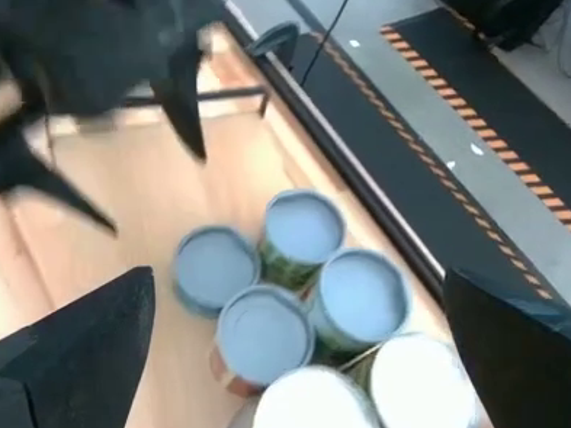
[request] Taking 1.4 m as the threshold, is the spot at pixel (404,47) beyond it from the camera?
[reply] Yes
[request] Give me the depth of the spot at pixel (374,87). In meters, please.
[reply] 2.02 m
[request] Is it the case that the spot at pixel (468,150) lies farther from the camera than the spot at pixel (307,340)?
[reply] Yes
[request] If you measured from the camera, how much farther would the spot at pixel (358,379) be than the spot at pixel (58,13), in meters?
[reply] 0.08 m
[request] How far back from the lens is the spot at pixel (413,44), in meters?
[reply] 2.25 m
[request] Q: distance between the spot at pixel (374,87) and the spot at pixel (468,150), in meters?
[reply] 0.47 m
